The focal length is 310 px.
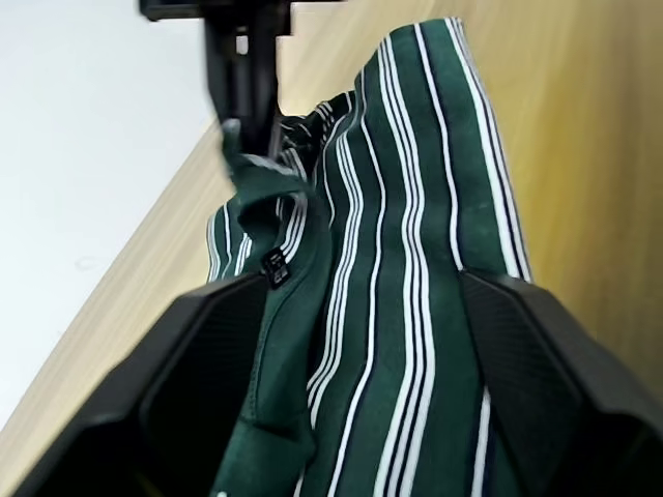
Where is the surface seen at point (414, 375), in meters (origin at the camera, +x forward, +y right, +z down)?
(0.099, 0.024, 0.035)

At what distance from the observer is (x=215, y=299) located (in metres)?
0.070

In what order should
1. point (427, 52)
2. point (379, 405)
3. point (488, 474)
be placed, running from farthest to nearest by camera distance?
point (427, 52), point (379, 405), point (488, 474)

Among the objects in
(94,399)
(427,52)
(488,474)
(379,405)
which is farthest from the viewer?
(427,52)

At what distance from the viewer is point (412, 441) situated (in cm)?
9.2

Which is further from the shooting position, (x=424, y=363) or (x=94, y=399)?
(x=424, y=363)

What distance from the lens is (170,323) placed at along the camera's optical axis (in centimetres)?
6.3

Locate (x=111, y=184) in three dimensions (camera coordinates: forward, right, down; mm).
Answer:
(602, -436, -156)

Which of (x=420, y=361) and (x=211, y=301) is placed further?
(x=420, y=361)

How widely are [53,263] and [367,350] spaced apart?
0.661 m

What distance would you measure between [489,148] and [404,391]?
100 millimetres

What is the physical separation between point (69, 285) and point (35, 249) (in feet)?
0.256

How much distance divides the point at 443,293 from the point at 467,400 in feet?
0.111

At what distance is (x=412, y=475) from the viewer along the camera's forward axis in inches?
3.49

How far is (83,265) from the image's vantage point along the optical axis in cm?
57.2

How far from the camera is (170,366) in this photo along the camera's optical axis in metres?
0.055

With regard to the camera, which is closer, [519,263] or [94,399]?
[94,399]

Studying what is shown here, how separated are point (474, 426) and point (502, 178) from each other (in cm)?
8.2

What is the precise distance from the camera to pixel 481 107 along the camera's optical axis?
0.453 feet

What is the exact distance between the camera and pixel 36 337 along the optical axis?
53.5 centimetres

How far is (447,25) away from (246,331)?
16.5 centimetres

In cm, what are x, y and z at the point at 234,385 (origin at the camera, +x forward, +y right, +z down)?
(7.8, -2.6, 3.0)

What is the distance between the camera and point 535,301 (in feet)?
0.218
